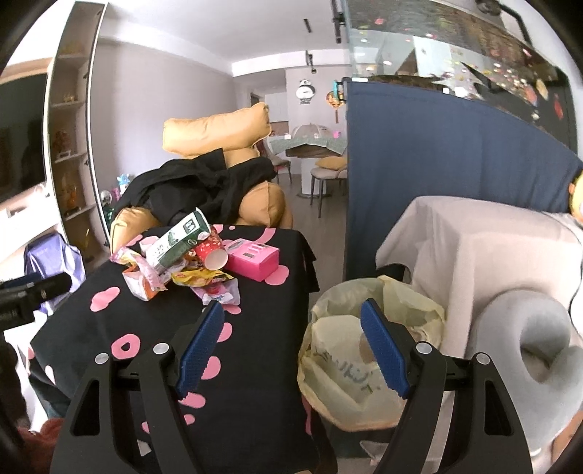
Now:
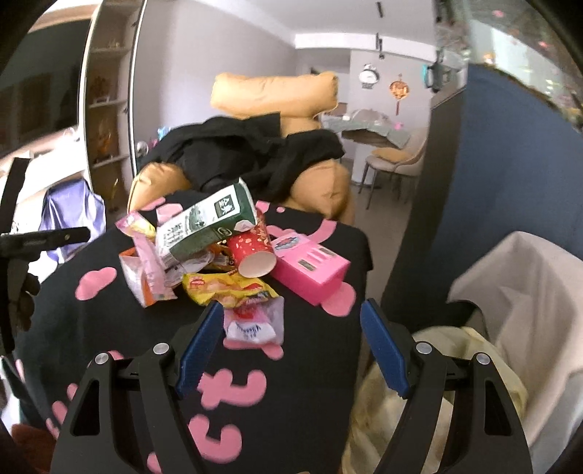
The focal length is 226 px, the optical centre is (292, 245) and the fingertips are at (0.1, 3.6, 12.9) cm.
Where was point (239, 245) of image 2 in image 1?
[202, 249]
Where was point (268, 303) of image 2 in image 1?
[227, 283]
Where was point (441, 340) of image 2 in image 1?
[358, 288]
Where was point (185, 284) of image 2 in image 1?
[173, 278]
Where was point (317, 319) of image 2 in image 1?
[263, 289]
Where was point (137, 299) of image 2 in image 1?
[140, 297]
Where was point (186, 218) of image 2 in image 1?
[166, 238]
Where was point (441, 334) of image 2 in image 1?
[359, 284]
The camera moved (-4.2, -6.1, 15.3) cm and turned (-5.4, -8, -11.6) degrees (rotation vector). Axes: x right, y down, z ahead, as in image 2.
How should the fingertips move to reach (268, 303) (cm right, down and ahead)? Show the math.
Match in image 1: (227, 283)
Lens distortion: small
Without the rotation = (227, 283) rotated by (5.4, 8, 11.6) degrees = (256, 251)
Disparity in y = 251 - 303 = -52 px
Pixels from centre = 251 - 245 = 6 px
Depth = (focal length × move down - pixels from centre × move ahead) / disparity = (226 × (-6.1) - 6 × 15.3) / (-52) = (-1378.6 - 91.8) / (-52) = -1470.4 / (-52) = 28.3 cm
Right of the camera ≈ -3.0 cm
Down from the camera ≈ 7.5 cm
Offset = (right, down, depth) - fingertips = (-3.0, 7.5, 28.3) - (0.1, 3.6, 12.9) = (-3.1, 3.9, 15.4) cm
Would closing now pinch that exact spot? no
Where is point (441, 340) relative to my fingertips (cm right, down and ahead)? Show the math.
Match in image 1: (358, 288)
Lens distortion: too large to triangulate
Estimated depth ≈ 24.0 cm
Right of the camera ≈ 20.5 cm
Down from the camera ≈ 13.0 cm
Offset = (right, down, depth) - fingertips = (20.5, 13.0, 24.0) - (0.1, 3.6, 12.9) = (20.4, 9.4, 11.1) cm
Would closing now pinch that exact spot? no
